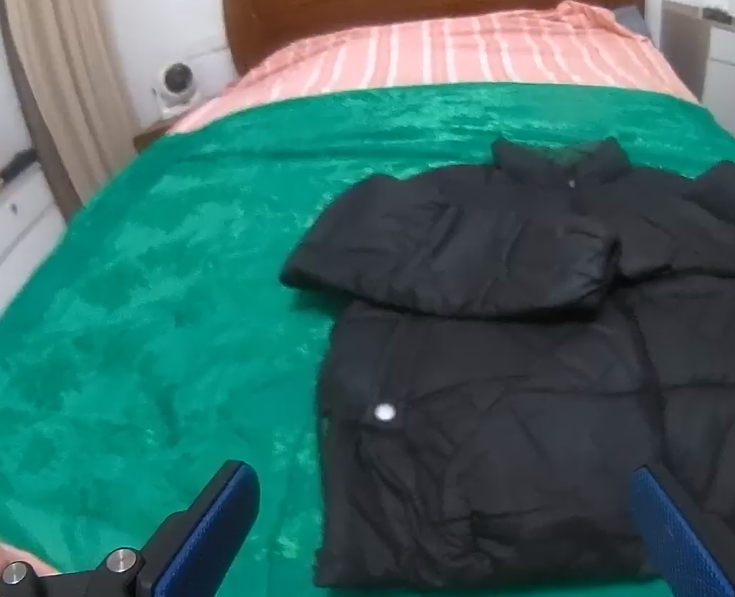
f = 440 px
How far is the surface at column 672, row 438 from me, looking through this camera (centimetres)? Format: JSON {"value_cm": 23.7}
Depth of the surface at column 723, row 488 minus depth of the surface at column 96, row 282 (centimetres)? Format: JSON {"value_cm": -45.2}
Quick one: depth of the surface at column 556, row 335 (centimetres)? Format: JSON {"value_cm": 32.4}
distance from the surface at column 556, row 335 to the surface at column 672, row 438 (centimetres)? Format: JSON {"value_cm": 12.4}
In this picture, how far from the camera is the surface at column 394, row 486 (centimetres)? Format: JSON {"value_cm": 28.0}
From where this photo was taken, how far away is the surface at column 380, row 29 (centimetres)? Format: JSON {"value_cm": 169.4}
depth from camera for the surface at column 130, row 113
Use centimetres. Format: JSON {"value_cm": 247.3}
